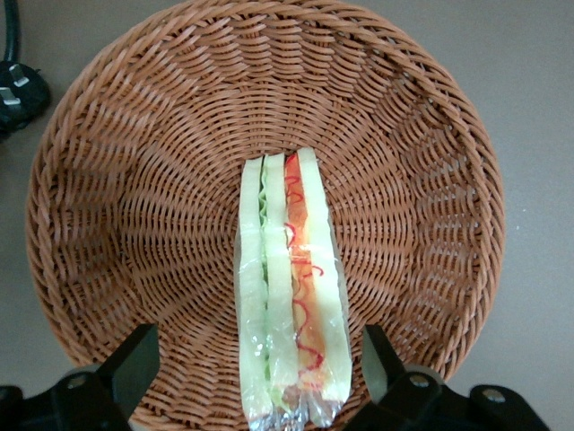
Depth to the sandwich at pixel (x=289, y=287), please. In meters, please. 0.172 meters.
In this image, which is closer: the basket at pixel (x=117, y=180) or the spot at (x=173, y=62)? The spot at (x=173, y=62).
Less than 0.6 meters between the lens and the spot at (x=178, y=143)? Yes.
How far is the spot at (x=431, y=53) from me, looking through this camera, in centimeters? 25.3 centimeters.
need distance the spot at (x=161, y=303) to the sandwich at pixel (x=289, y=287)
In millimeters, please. 133 millimeters.
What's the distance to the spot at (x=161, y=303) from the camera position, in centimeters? 25.9 centimeters.
